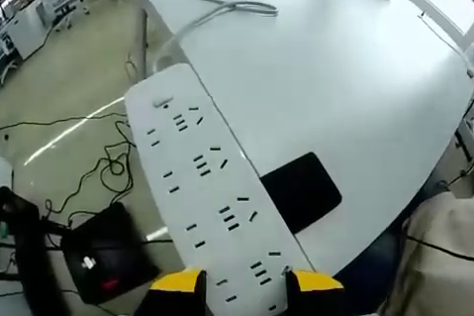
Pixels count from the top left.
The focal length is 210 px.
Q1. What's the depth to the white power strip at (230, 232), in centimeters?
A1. 13.1

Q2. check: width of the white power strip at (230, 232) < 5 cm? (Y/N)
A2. N

